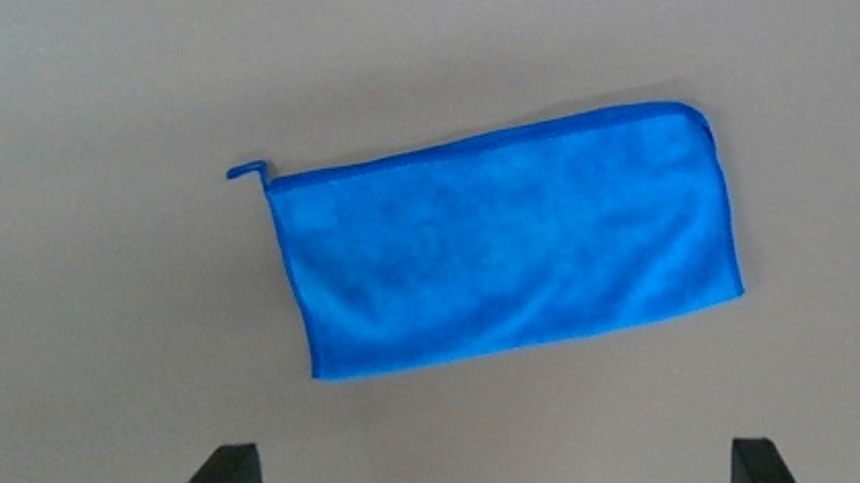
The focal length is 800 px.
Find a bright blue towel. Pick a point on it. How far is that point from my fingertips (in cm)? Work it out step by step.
Where the fingertips would meet: at (498, 455), depth ≈ 16.4 cm
Bright blue towel: at (579, 225), depth ≈ 52.7 cm
Ahead = object depth - fingertip depth = 52.7 - 16.4 = 36.3 cm
Right of the fingertips ≈ 3.0 cm
Down from the fingertips ≈ -2.0 cm
Distance = √(ahead² + right² + down²) = √(36.3² + 3.0² + (-2.0)²) = 36.5 cm
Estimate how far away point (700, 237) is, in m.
0.527
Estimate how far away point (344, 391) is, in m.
0.560
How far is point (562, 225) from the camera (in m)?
0.527
